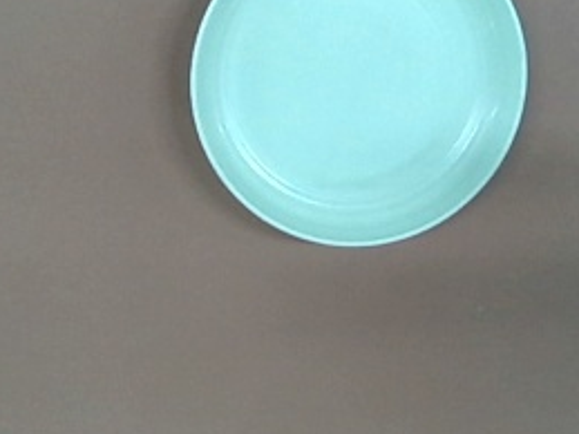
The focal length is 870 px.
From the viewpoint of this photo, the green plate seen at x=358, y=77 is 52.2cm away.
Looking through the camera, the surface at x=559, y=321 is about 58.6cm away.
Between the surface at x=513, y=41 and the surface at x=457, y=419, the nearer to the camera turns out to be the surface at x=513, y=41.
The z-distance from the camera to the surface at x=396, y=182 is 54.1cm.
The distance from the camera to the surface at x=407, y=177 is 54.0cm.
